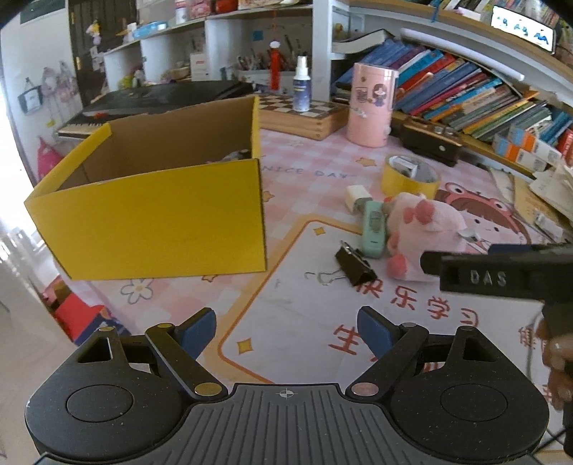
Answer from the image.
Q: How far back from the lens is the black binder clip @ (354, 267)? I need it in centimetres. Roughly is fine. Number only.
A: 25
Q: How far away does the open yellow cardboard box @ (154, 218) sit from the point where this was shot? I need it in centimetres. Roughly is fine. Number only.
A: 20
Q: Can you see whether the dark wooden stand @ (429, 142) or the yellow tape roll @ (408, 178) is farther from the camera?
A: dark wooden stand
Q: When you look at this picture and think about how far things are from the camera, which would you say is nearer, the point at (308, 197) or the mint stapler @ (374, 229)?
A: mint stapler @ (374, 229)
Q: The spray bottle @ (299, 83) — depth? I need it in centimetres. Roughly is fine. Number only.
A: 45
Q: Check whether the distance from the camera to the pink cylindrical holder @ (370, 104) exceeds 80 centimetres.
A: nope
